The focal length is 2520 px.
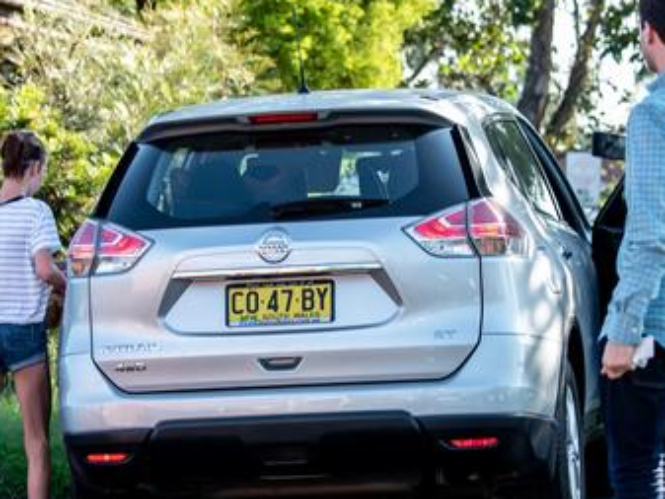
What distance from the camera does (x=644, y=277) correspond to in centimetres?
688

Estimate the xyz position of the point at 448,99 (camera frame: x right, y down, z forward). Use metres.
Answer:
(0.45, -0.58, 9.82)

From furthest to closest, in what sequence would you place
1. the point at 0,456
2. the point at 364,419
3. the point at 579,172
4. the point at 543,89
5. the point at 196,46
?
the point at 543,89, the point at 579,172, the point at 196,46, the point at 0,456, the point at 364,419

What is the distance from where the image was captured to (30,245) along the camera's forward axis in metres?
9.88

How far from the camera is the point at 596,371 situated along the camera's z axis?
34.7ft

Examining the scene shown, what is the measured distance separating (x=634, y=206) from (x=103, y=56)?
16980mm

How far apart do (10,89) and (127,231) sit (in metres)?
13.8

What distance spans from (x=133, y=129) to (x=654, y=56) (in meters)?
15.9

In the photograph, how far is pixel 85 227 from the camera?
375 inches

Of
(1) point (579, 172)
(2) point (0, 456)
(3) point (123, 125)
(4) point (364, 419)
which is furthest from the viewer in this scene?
(1) point (579, 172)

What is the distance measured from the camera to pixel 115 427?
9.25 metres

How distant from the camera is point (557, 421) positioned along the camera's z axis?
944 cm

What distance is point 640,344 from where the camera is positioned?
691cm

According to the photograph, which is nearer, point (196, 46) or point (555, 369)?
point (555, 369)

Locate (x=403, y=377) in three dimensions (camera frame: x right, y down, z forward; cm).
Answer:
(26, 46, 911)

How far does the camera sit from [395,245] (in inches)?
359

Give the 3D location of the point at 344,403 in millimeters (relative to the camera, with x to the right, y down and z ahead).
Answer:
(43, 554, 9083)

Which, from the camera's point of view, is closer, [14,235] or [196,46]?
[14,235]

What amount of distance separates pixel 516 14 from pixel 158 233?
41.6m

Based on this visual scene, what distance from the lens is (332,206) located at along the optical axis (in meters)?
9.30

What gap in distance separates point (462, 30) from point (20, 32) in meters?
32.0

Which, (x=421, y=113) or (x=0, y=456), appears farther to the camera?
(x=0, y=456)

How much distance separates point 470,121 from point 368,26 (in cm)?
3149
